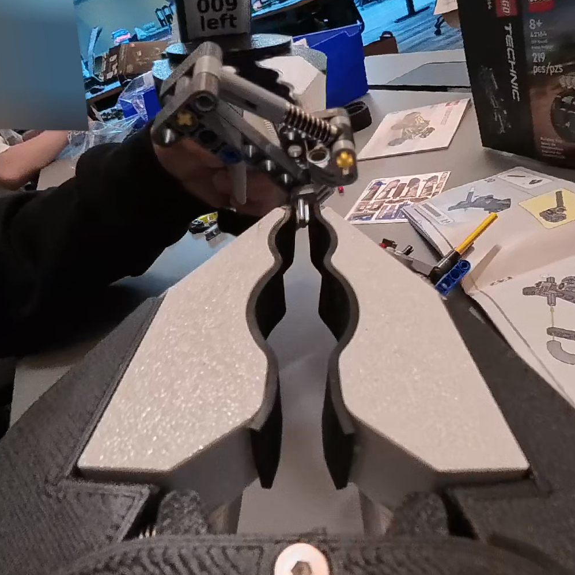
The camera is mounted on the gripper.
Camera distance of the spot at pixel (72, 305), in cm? 40.1 centimeters from the camera.
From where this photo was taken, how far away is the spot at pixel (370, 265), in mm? 103 millimeters from the camera.
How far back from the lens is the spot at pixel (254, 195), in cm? Its depth is about 28.1 centimeters.
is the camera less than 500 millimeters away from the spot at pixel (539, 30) yep
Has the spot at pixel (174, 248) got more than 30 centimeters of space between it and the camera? yep
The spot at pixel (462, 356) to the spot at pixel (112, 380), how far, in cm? Around 6.0 centimeters.
